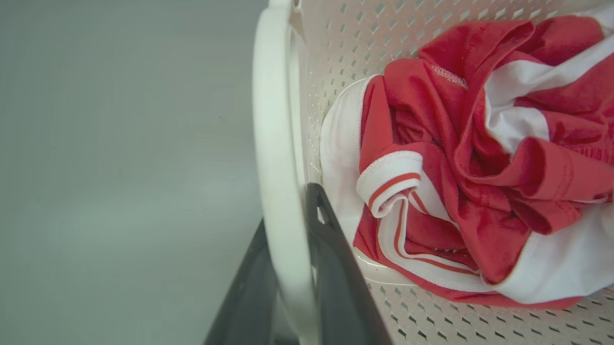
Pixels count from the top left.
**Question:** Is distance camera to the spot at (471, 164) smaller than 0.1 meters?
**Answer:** no

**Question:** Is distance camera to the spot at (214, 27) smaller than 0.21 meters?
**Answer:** no

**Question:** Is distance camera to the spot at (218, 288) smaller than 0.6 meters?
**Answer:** yes

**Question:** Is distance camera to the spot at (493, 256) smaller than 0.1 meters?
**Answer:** no

